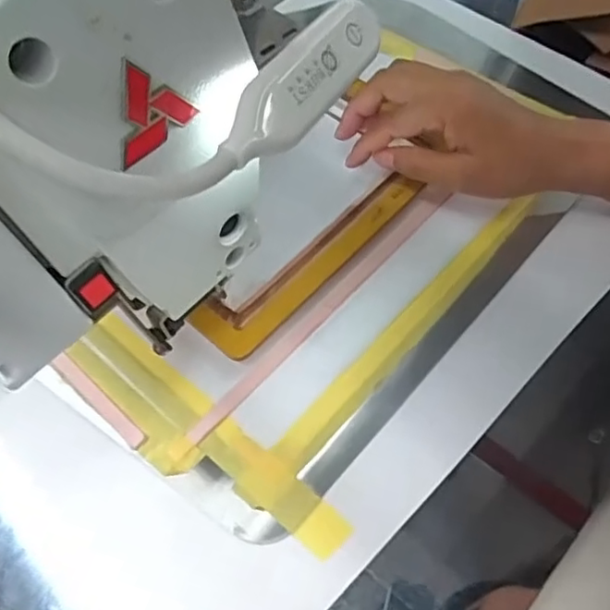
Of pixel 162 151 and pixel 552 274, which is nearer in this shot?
pixel 162 151

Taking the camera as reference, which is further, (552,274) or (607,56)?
(607,56)

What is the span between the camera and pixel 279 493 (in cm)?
35.3

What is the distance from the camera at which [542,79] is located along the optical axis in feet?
1.62

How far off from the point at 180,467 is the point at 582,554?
231 millimetres

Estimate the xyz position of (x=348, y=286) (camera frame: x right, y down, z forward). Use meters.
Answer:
(0.031, -0.012, 0.417)

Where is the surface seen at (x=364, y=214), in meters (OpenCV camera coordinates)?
(0.043, -0.061, 0.423)

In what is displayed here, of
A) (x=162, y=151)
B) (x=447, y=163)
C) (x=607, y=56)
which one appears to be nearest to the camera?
(x=162, y=151)

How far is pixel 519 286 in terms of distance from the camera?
15.76 inches

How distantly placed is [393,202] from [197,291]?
166 millimetres

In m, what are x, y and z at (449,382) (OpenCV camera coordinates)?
(0.090, 0.047, 0.374)

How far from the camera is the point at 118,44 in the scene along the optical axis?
0.21m

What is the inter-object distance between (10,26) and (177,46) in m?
0.06

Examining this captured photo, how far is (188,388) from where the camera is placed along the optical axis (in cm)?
39.6

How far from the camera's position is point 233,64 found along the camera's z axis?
0.806ft

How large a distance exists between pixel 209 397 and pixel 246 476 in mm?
56

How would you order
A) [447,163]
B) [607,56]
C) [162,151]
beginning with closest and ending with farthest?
[162,151] < [447,163] < [607,56]

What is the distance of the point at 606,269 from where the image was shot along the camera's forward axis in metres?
0.41

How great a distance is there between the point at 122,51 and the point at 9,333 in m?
0.12

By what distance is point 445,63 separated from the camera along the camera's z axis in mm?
519

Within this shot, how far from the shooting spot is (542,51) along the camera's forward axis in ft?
1.66

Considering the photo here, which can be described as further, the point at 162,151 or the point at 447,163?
the point at 447,163

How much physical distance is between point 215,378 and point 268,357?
3.5 cm
